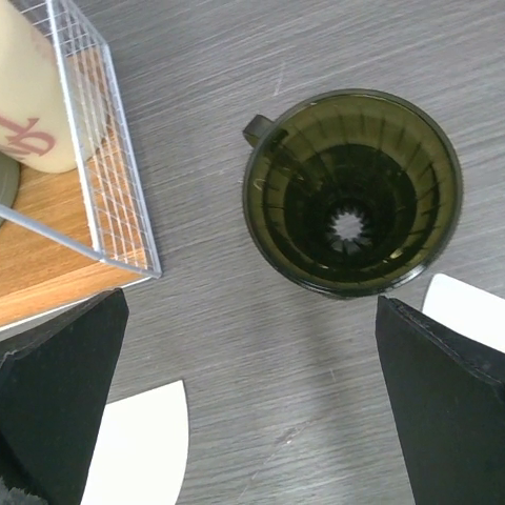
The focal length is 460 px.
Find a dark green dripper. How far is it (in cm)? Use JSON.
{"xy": [348, 194], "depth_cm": 28.5}
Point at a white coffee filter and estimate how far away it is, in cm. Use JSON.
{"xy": [145, 436], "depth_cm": 30.5}
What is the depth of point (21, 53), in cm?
24.7
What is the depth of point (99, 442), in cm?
31.1
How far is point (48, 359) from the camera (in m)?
0.097
